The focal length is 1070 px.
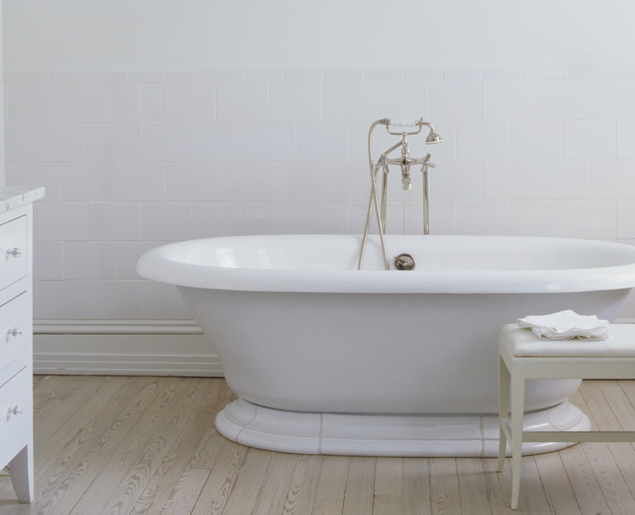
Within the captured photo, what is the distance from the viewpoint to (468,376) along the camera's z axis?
11.5ft

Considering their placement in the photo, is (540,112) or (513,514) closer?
(513,514)

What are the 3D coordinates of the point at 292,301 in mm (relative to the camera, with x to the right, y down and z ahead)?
(-80, 141, 3464)

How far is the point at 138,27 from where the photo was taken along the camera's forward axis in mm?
4488

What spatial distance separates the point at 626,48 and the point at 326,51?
4.09 ft

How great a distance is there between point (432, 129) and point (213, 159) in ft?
3.14

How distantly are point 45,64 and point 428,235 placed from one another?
5.82 feet

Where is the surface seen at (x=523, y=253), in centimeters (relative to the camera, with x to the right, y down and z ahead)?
(80, -1, 413)

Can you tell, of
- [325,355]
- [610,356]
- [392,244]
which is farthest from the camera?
[392,244]

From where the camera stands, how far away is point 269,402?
147 inches

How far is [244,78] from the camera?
446 cm

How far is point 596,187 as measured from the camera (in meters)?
4.42

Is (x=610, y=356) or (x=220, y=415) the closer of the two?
(x=610, y=356)

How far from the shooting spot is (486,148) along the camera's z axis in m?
4.43

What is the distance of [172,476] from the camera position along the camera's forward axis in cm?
342

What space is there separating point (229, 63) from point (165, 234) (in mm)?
771

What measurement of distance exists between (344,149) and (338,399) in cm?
126

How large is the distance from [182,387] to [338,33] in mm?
1596

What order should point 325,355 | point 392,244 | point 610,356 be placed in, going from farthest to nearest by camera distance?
point 392,244
point 325,355
point 610,356

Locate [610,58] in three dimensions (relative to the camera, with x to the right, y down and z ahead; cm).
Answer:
(121, -82, 435)

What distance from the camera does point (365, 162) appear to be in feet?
14.7

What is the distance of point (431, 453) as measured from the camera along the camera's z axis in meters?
3.54

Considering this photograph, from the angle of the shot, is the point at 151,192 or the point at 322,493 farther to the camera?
the point at 151,192
